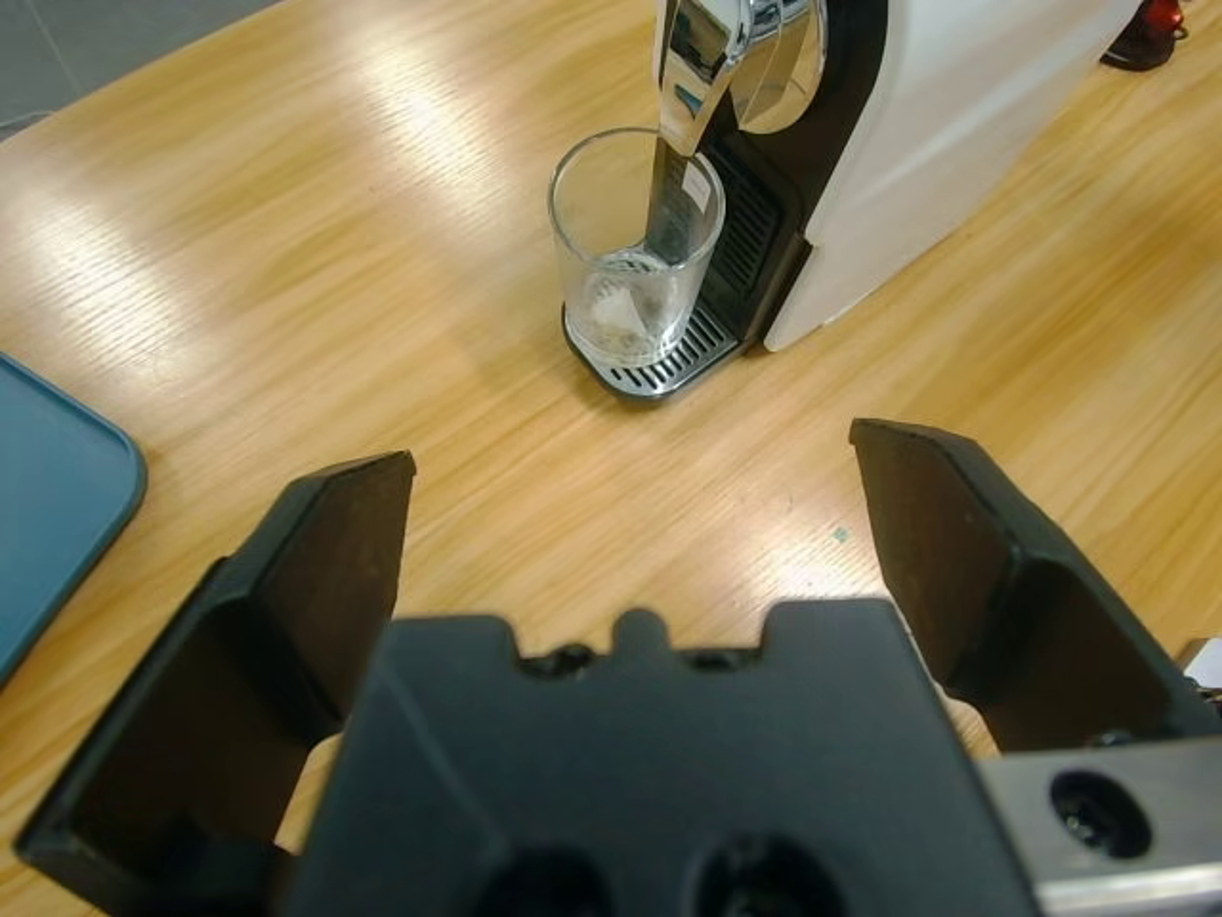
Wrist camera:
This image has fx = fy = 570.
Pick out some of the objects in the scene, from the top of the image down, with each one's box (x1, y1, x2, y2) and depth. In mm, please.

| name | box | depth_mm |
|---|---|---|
| white coffee machine | [573, 0, 1136, 399] | 188 |
| red and black object | [1102, 0, 1188, 71] | 420 |
| clear glass cup | [548, 128, 726, 367] | 305 |
| blue tray | [0, 353, 145, 686] | 289 |

